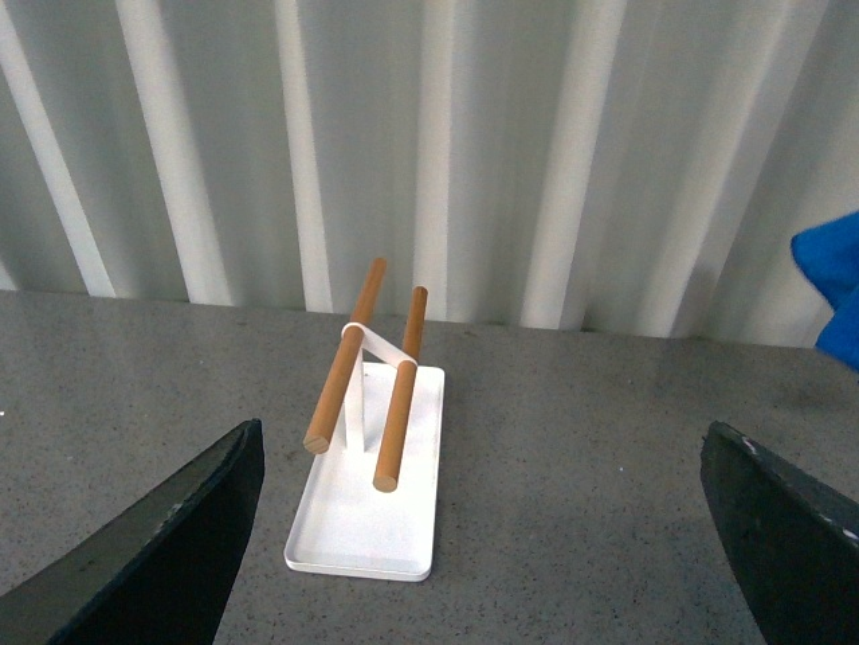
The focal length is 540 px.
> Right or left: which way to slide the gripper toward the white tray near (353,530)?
left
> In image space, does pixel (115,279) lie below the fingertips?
no
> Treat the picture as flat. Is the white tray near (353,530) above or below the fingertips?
below
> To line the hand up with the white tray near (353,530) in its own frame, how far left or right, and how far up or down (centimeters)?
7 centimeters to the left, then 27 centimeters down
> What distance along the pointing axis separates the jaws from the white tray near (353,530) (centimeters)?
~20 centimeters
